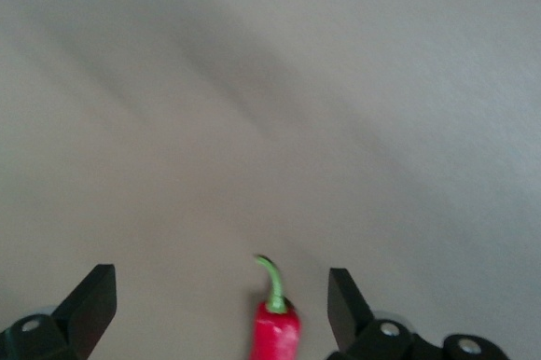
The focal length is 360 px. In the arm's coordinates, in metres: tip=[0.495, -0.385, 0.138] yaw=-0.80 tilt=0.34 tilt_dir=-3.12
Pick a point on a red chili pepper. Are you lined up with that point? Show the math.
Red chili pepper: pixel (274, 339)
Where the gripper would land: (272, 171)
Offset right in the picture ≈ 0.008 m
Offset up in the picture ≈ -0.144 m
Picture right, in the arm's axes = (cos(yaw), sin(yaw)) = (cos(-0.80), sin(-0.80)) = (0.697, -0.717)
Picture up, in the arm's axes = (-sin(yaw), cos(yaw)) = (0.717, 0.697)
Move = offset right × picture right + offset up × picture up = 0.008 × (0.697, -0.717) + (-0.144) × (0.717, 0.697) = (-0.098, -0.106) m
New position = tip + move = (0.495, -0.385) + (-0.098, -0.106) = (0.397, -0.491) m
Length of the move = √((-0.098)² + (-0.106)²) = 0.144 m
Lined up (within 0.02 m)? 0.144 ≥ 0.02, so no
